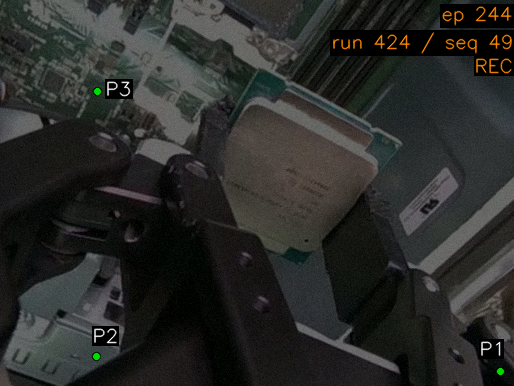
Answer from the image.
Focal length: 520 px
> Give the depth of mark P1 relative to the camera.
Close to 4.1 inches.
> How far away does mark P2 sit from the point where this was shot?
It's 12.3 inches away.
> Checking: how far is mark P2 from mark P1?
10.4 inches
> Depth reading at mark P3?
I'd estimate 12.1 inches.
